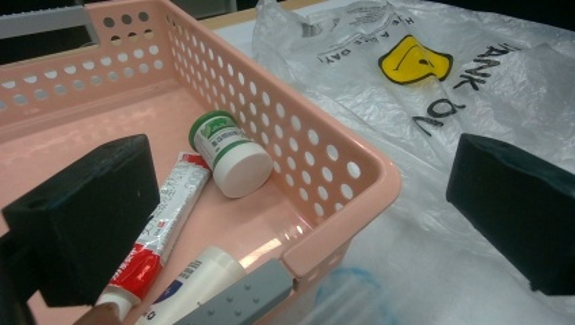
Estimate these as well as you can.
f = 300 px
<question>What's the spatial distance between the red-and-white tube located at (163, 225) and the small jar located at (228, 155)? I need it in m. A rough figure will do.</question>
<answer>0.06</answer>
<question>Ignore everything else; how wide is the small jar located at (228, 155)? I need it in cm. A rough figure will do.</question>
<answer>3</answer>
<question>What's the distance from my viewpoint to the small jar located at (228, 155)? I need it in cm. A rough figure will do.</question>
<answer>19</answer>
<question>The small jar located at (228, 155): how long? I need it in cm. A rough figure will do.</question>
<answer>6</answer>
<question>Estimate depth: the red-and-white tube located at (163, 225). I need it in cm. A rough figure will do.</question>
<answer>18</answer>
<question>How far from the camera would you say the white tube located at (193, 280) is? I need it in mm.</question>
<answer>140</answer>
